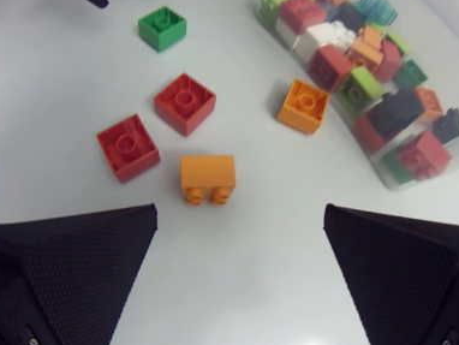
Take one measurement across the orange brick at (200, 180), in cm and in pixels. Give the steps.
True size: about 3.1 cm
Edges: (179, 180), (234, 180)
Apparent size = 234 - 179 = 55 px
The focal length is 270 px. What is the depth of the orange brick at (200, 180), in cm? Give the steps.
Distance = focal length * true size / apparent size = 270 * 3.1 / 55 = 15.2 cm
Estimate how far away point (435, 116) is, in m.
0.138
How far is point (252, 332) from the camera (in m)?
0.143
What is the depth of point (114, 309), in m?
0.065
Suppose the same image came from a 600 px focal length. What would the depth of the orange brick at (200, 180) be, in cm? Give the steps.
Distance = focal length * true size / apparent size = 600 * 3.1 / 55 = 33.8 cm
